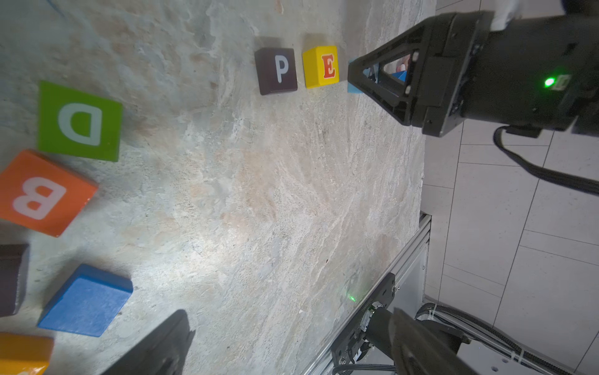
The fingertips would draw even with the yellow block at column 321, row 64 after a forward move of 149 mm.
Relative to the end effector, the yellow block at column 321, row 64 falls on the right.
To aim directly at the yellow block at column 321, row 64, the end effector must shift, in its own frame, up.
